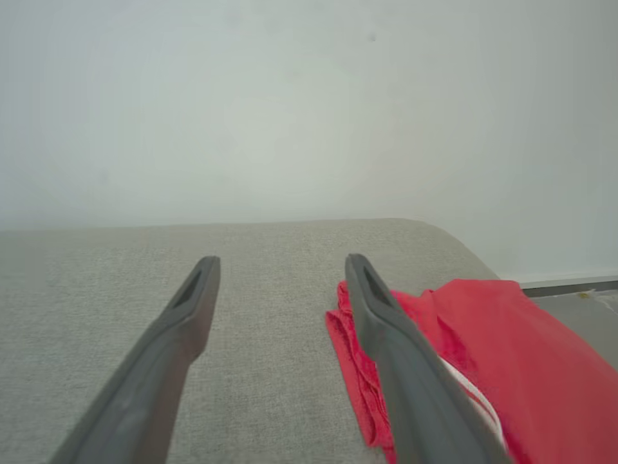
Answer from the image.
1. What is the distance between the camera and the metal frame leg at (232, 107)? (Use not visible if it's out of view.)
not visible
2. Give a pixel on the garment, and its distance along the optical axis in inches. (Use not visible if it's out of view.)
(499, 348), 8.3 in
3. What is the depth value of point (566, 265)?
29.5 in
